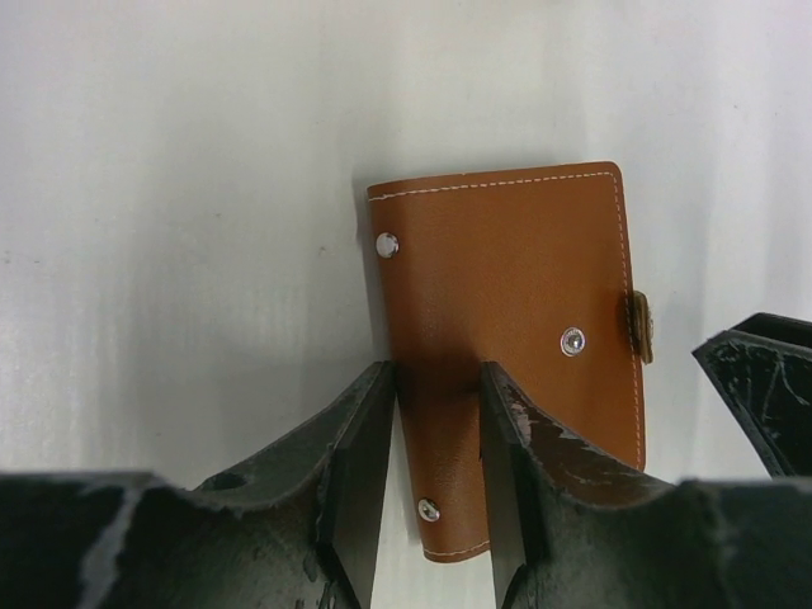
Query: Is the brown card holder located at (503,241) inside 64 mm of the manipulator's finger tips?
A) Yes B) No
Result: A
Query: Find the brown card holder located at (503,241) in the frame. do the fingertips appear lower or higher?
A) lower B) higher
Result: A
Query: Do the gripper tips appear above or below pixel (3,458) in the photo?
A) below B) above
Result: B
